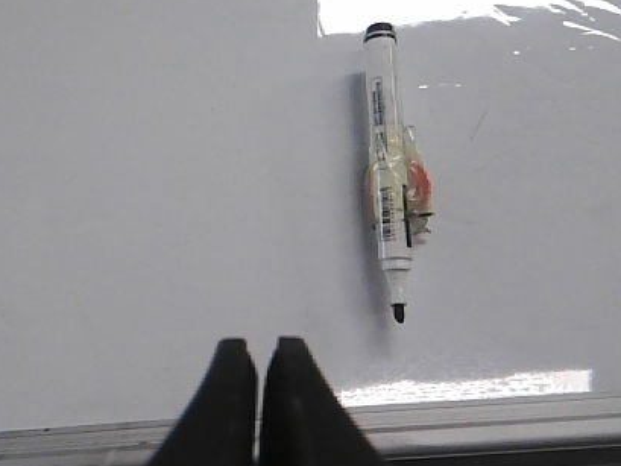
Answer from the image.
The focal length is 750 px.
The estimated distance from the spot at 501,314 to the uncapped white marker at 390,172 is 8cm.
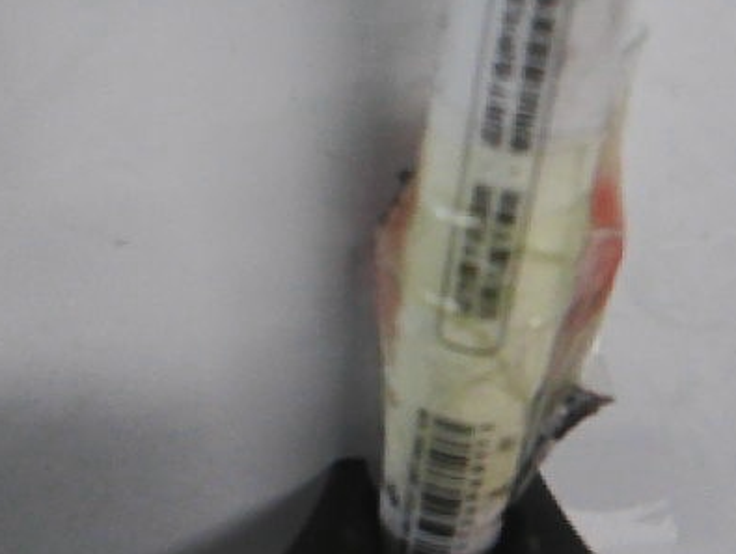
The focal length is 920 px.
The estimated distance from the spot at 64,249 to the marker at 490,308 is 5cm.
